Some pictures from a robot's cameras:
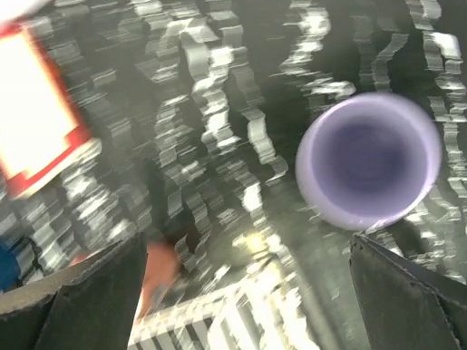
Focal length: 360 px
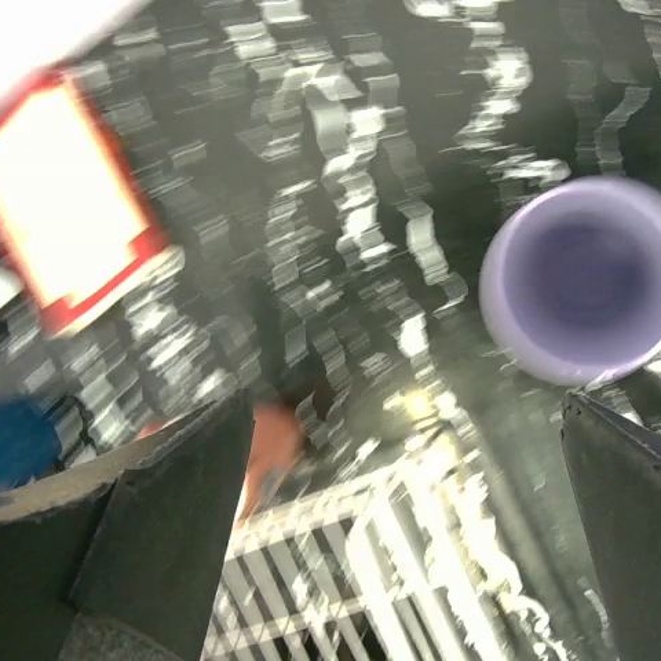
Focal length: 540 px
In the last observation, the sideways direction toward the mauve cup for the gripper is right.
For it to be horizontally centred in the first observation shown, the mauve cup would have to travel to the left.
